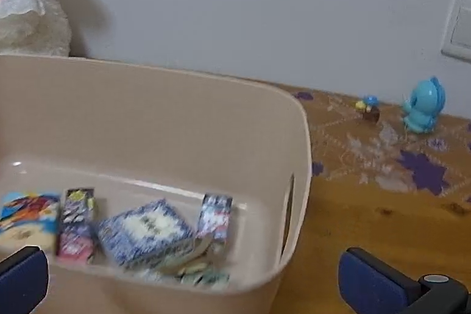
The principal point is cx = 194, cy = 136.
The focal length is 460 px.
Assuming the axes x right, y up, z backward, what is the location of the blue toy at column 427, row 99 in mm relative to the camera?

275, 58, -501

